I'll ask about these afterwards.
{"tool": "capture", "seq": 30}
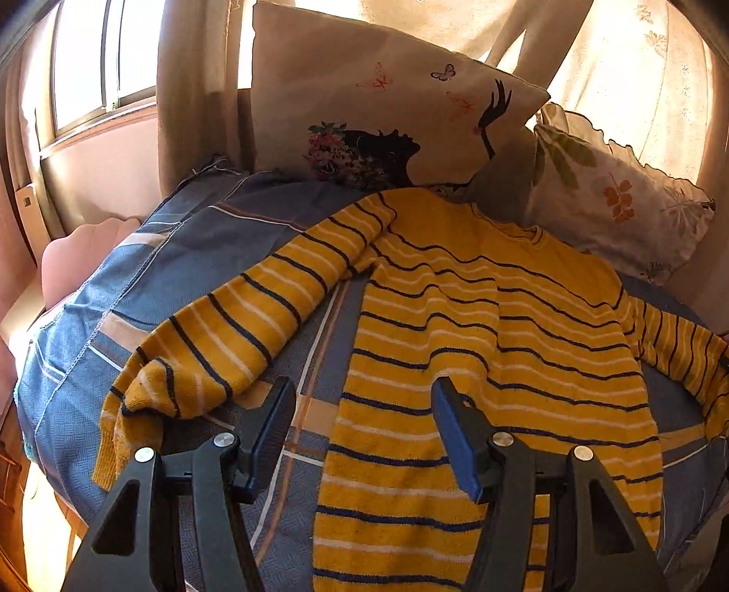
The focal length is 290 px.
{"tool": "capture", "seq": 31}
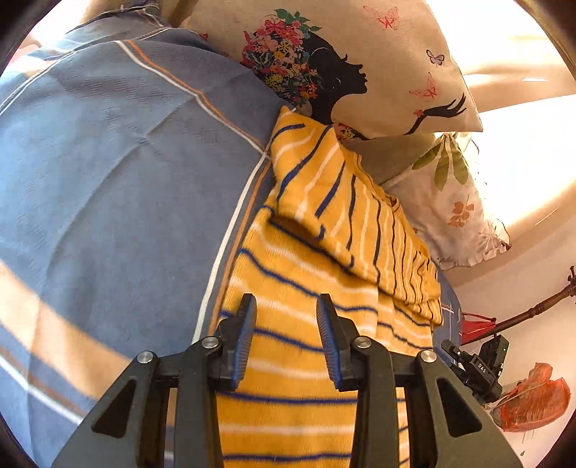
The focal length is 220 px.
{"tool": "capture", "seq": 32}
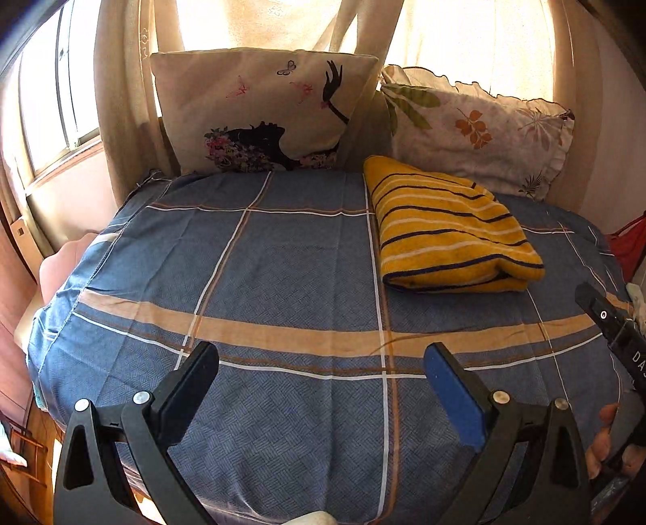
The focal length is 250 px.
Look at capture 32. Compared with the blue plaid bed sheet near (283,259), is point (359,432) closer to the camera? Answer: yep
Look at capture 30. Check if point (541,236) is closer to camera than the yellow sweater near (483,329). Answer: nope
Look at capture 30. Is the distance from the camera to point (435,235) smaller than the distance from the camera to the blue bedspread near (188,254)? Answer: nope
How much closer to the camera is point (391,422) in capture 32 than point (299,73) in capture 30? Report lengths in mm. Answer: 109 mm
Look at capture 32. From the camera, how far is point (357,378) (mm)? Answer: 184 mm
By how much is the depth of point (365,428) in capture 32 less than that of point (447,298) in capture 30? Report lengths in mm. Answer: 118 mm
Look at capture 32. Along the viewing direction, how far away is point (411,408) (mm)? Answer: 160 mm
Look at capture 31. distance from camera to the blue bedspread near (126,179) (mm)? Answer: 106 mm
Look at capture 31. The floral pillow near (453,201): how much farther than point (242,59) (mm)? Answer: 151 mm
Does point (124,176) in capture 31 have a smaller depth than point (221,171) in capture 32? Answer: yep
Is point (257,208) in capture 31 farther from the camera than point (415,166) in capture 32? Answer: nope
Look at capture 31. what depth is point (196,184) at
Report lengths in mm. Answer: 142 mm
